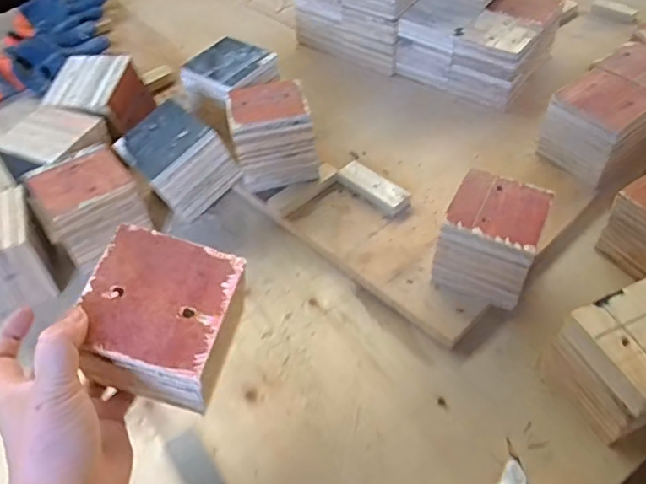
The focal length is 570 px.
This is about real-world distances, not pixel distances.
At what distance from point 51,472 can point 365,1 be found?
73.7 cm

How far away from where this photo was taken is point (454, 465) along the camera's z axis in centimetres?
49.8

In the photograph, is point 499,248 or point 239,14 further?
point 239,14

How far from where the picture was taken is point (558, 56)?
97.4 cm

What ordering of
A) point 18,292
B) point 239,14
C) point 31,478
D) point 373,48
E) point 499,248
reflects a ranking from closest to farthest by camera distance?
point 31,478
point 499,248
point 18,292
point 373,48
point 239,14

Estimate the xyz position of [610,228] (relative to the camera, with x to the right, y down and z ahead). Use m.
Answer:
(0.325, -0.016, 0.634)

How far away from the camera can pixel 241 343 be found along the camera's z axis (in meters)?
0.585

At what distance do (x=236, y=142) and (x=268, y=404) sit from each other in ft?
0.952

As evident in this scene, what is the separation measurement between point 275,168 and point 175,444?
323 mm

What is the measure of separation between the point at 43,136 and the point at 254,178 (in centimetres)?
26.0

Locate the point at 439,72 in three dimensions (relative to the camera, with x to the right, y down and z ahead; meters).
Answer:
(0.177, -0.259, 0.861)

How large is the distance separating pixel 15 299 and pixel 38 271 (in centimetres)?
4.5

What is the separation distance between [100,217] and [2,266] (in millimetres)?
105

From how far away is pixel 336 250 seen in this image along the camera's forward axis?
638 millimetres

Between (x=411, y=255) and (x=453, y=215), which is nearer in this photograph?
(x=453, y=215)

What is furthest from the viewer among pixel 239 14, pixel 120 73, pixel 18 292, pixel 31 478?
pixel 239 14

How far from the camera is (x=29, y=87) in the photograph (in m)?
0.926

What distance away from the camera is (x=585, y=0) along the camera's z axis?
4.038ft

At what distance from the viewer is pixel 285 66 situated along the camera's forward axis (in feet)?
3.089

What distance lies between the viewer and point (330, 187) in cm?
71.7

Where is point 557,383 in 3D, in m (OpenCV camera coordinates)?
(0.224, 0.135, 0.537)

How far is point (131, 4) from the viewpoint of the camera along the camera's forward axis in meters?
1.142

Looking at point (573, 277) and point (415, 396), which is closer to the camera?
point (415, 396)
